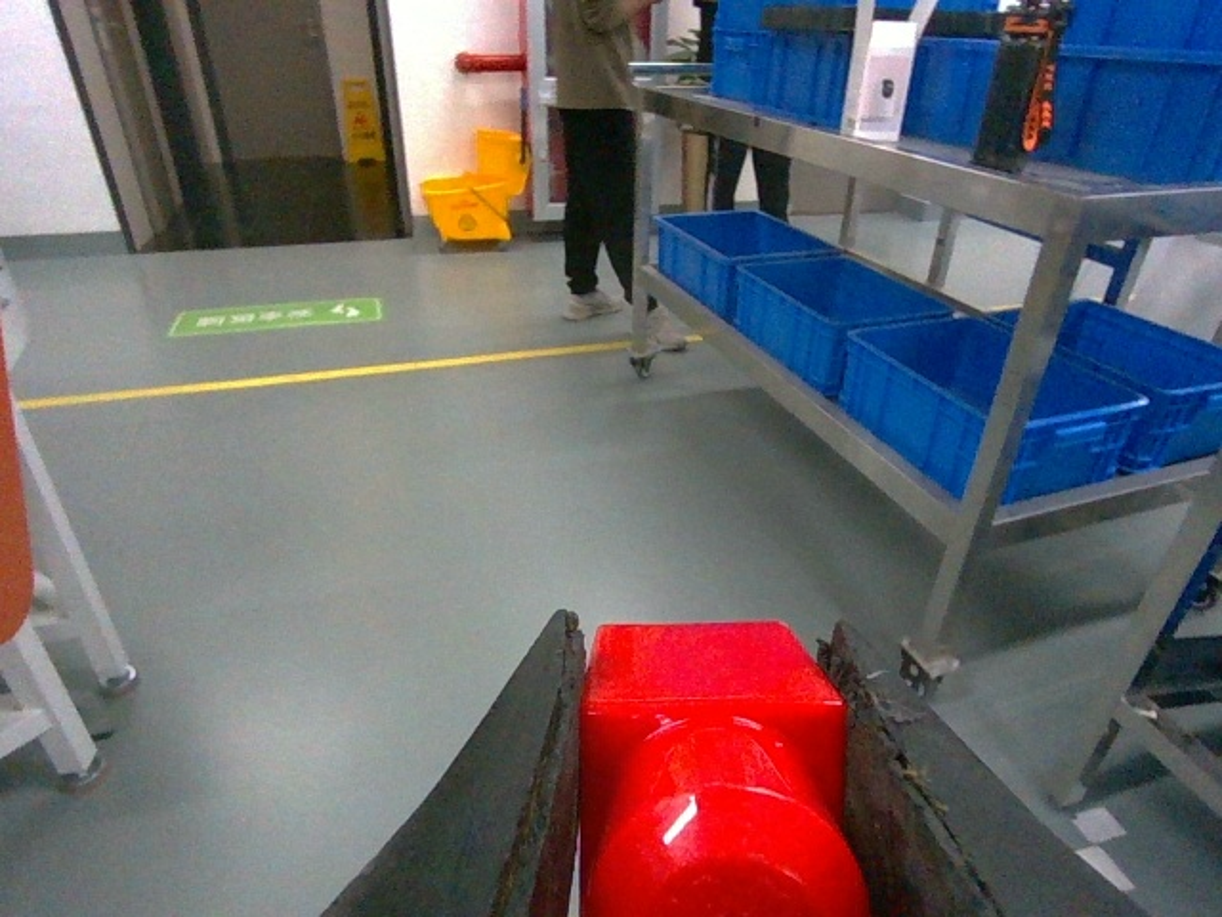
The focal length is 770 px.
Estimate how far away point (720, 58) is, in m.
1.989
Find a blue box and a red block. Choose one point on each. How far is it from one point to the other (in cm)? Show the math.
Blue box: pixel (701, 247), depth ≈ 201.9 cm
Red block: pixel (711, 721), depth ≈ 8.6 cm
Difference across the image ≈ 66.3 cm
Depth difference = 201.9 - 8.6 = 193.3 cm
Total distance = √(difference across the image² + depth difference²) = √(66.3² + 193.3²) = 204.4 cm
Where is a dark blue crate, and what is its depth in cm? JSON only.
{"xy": [799, 306], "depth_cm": 164.0}
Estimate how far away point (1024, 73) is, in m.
1.082
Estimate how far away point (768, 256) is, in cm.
195.5
